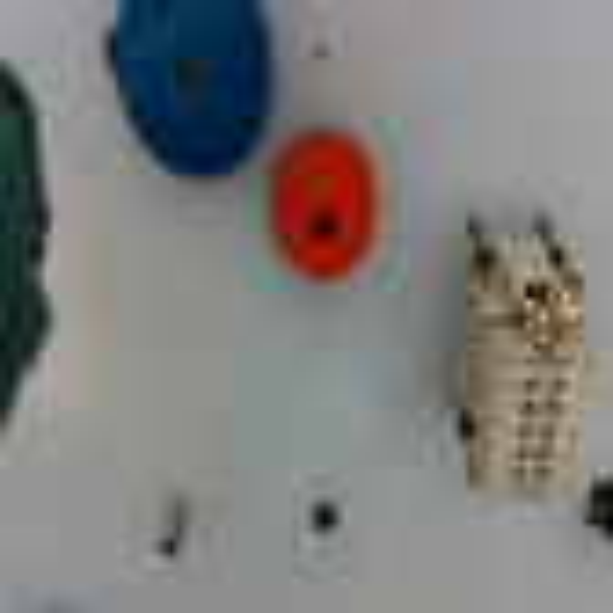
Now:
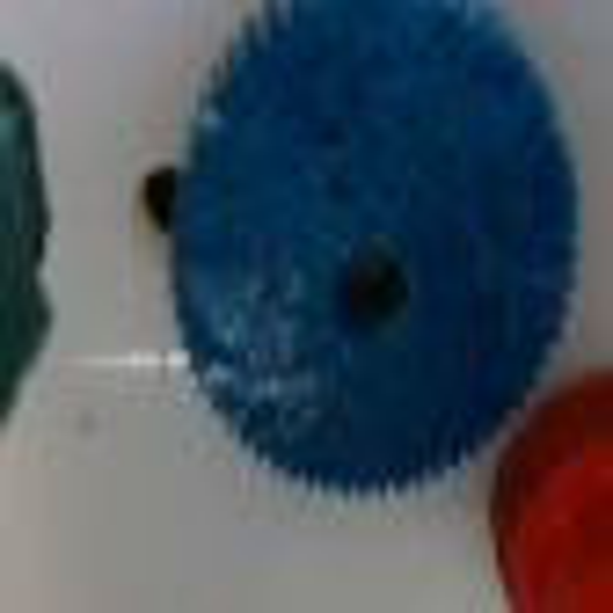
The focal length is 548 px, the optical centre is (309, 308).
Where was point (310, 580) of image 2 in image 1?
out of view
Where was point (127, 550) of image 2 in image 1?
out of view
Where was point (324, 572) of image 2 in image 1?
out of view
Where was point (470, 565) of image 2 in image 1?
out of view
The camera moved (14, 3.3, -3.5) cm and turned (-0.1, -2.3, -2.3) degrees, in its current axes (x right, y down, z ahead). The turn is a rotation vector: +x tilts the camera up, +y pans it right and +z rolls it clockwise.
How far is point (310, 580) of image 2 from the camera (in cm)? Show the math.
In image 1: out of view, so can't triangulate
Depth ~ 37.9 cm
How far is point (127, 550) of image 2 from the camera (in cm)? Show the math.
In image 1: out of view, so can't triangulate
Depth ~ 38.6 cm
